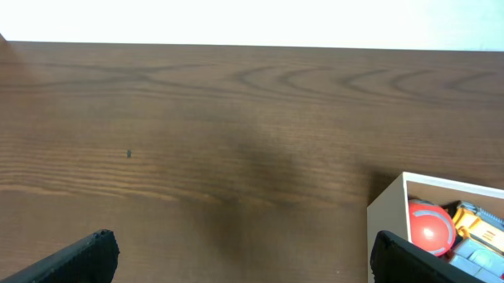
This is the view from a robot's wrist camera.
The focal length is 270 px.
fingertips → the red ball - 10.0 inches.
